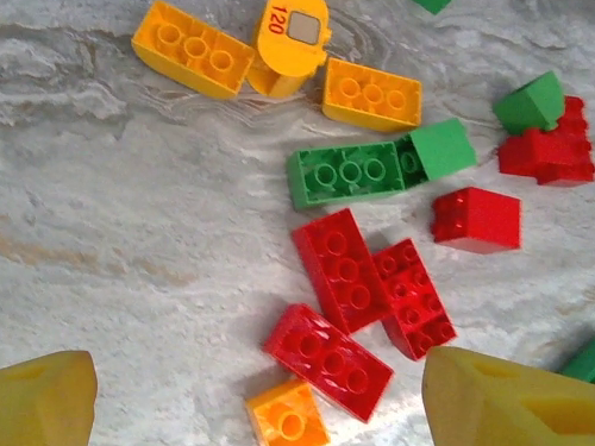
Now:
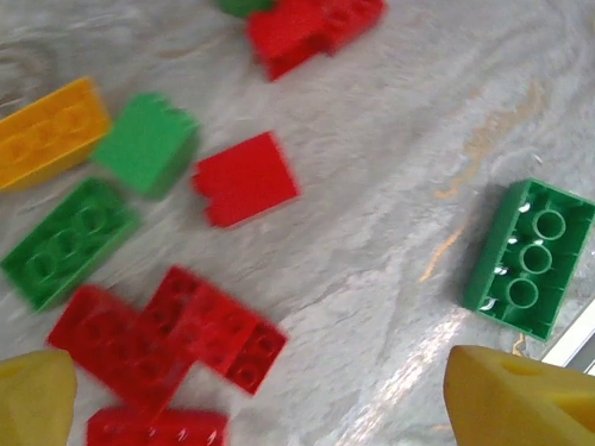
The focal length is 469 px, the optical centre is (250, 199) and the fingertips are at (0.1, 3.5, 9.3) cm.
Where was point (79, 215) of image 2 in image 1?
[368, 161]
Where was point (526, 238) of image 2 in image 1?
out of view
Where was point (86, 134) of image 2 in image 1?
[399, 115]
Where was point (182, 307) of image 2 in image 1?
[404, 268]
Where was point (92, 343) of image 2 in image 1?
[333, 251]
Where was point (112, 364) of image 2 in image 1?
[337, 275]
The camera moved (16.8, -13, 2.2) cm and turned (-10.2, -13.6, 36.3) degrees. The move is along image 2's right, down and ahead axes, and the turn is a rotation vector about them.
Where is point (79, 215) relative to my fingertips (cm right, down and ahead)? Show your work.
Same point in image 1: (368, 161)
Lens distortion: small
With the camera's turn undone = (368, 161) rotated by (10.2, 13.6, -36.3) degrees = (416, -36)
Disparity in x = 416 - 79 = 337 px
Pixels from centre = 416 - 250 = 166 px
Depth = (focal length * move right - pixels from centre * move ahead) / disparity = (469 * 16.8 - 166 * 2.2) / 337 = (7879.2 - 365.2) / 337 = 7514 / 337 = 22.3 cm
Right of the camera = (x - centre x) * depth / focal length = (79 - 250) * 22.3 / 469 = -8.1 cm
Down from the camera = (y - centre y) * depth / focal length = (215 - 199) * 22.3 / 469 = 0.8 cm
Offset = (right, down, depth) - fingertips = (-8.1, 0.8, 22.3) - (0.1, 3.5, 9.3) = (-8.2, -2.7, 13.0) cm
Between the fingers? no
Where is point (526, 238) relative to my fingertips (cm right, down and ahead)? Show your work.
Same point in image 1: out of view, so can't triangulate
Depth by eye ≈ 20.3 cm
Right of the camera ≈ 12.1 cm
Down from the camera ≈ 1.7 cm
Offset = (right, down, depth) - fingertips = (12.1, 1.7, 20.3) - (0.1, 3.5, 9.3) = (12.0, -1.8, 11.0) cm
Between the fingers? no
